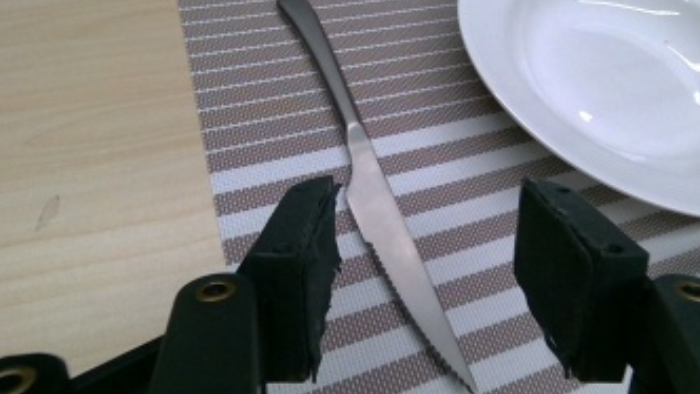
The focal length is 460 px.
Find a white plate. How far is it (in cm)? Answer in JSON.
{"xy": [650, 66], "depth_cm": 27.6}
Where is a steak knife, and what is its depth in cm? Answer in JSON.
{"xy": [382, 224], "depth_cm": 20.1}
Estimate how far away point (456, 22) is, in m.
0.283
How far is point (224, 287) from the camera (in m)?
0.072
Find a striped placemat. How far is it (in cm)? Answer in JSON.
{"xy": [260, 66], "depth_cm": 24.1}
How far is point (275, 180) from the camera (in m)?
0.208
